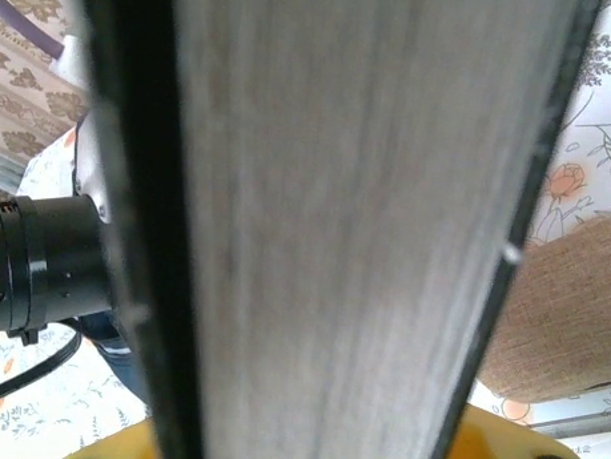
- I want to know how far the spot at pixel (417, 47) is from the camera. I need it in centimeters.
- 4.5 cm
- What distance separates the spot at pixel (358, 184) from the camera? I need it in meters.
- 0.050 m
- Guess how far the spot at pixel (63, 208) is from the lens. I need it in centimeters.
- 23.0 cm
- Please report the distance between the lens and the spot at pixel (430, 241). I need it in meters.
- 0.053 m
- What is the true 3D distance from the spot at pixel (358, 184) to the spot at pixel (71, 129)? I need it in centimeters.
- 88.1 cm
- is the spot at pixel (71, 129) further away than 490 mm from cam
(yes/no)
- Yes
